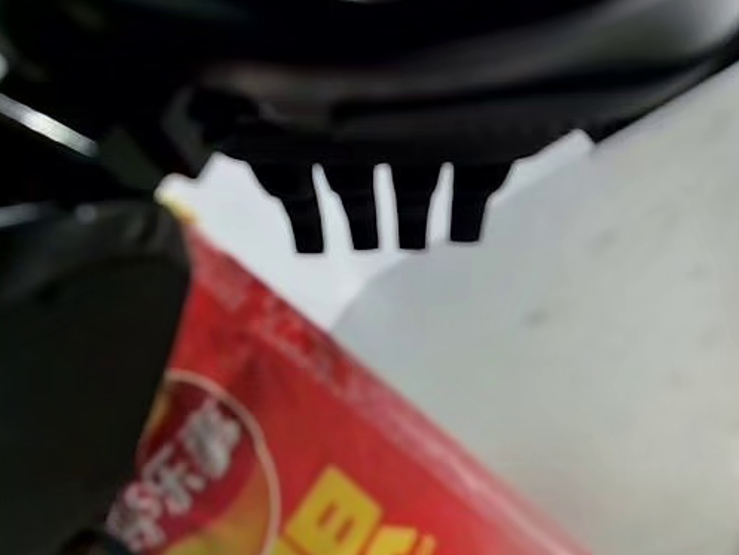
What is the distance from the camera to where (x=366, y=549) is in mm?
82

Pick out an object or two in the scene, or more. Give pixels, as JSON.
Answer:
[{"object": "red can", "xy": [359, 502]}]

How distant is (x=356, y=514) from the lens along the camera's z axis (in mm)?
82

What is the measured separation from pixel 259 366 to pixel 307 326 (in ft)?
0.042

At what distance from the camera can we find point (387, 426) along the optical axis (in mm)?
85

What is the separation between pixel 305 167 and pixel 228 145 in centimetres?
2.6

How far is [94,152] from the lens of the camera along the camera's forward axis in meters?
0.059

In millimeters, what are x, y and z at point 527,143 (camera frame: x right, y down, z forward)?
(26, -22, 70)

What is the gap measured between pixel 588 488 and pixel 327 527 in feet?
0.585

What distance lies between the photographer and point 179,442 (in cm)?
8.3

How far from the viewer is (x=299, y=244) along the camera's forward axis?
0.122m

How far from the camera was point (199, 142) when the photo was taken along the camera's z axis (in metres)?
0.066

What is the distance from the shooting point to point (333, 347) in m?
0.093

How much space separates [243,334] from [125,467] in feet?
0.087

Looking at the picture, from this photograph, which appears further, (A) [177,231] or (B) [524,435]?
(B) [524,435]

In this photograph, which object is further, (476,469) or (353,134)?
(476,469)

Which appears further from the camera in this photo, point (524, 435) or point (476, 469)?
point (524, 435)

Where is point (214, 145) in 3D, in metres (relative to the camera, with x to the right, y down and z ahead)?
(-0.023, -0.020, 0.068)
